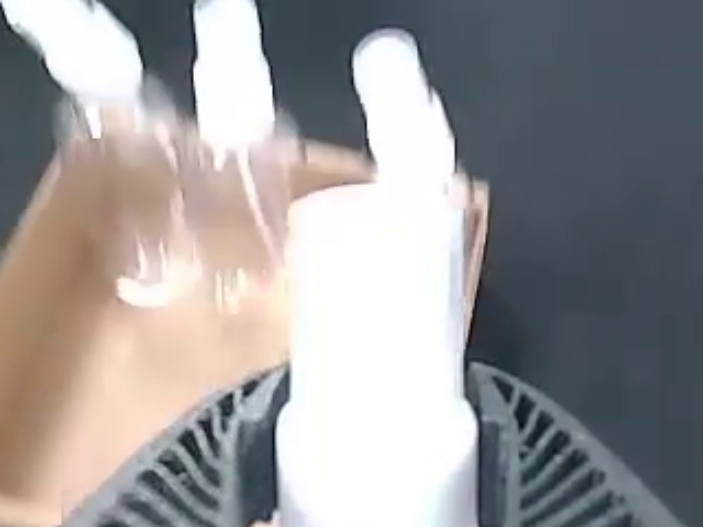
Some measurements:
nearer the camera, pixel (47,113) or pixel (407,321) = pixel (407,321)
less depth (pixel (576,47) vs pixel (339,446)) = pixel (339,446)
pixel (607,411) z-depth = 0.379 m
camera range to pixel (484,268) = 0.410 m
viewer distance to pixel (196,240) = 0.396 m
